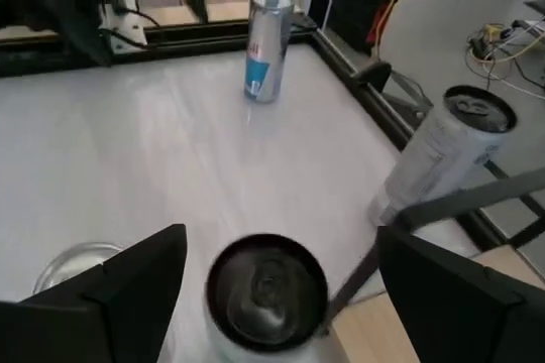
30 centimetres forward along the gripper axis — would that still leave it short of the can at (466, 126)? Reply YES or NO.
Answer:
NO
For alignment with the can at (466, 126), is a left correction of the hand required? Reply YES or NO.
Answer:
NO
